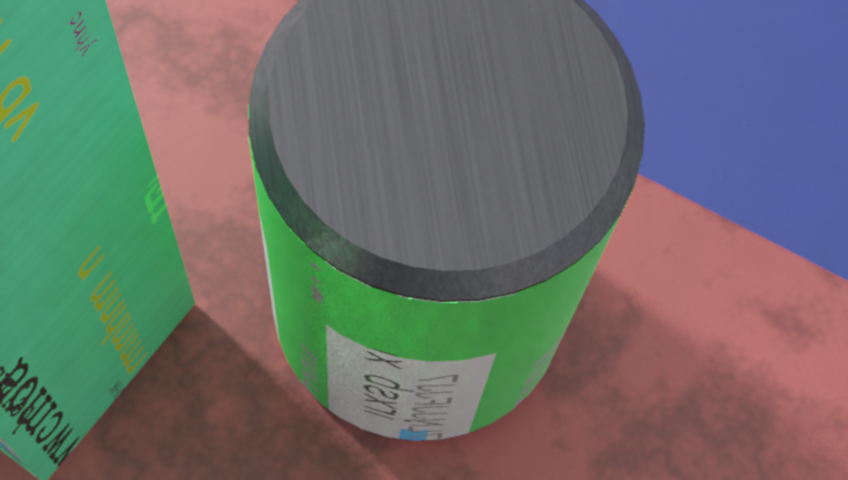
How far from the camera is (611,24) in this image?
131.2 cm

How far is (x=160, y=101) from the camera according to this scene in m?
0.368

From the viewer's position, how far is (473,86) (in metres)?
0.250

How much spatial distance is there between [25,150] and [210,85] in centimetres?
15.3

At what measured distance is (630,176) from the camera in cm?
24.8

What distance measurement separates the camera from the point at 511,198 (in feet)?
0.794

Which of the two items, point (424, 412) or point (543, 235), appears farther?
point (424, 412)

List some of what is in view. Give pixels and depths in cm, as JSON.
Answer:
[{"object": "can", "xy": [436, 197], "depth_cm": 24.1}]

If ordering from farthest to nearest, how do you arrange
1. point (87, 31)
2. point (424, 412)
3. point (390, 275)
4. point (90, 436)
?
point (90, 436)
point (424, 412)
point (390, 275)
point (87, 31)

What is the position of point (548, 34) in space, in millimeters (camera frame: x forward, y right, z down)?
(255, 23, -39)

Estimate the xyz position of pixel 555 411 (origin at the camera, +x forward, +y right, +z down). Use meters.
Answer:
(0.341, 0.033, 0.043)

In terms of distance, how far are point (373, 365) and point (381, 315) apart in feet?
0.106

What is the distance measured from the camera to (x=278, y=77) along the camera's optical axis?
0.816 feet

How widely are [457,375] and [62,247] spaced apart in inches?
3.30

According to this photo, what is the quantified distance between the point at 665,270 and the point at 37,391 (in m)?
0.164

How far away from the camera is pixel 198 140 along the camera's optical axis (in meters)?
0.365

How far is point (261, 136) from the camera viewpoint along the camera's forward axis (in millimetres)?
246

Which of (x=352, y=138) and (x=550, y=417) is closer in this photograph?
(x=352, y=138)
